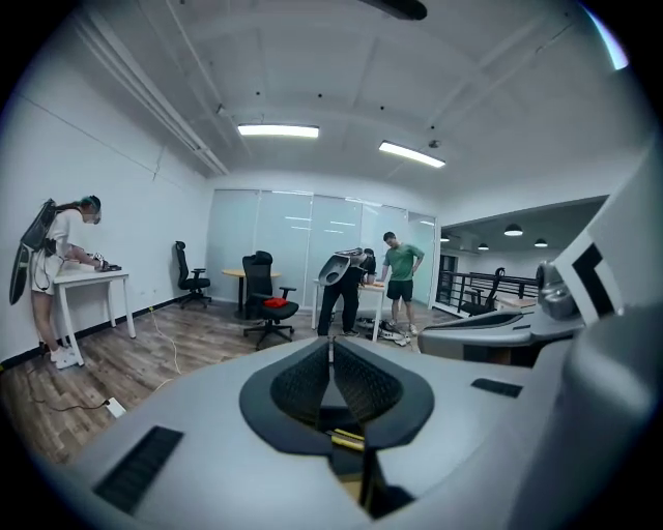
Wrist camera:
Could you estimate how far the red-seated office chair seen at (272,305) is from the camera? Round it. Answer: 6 ft
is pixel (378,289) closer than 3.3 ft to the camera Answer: no
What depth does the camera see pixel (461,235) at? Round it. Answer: 15 ft
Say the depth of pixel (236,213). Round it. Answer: 9 ft
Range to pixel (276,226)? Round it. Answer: 10 ft
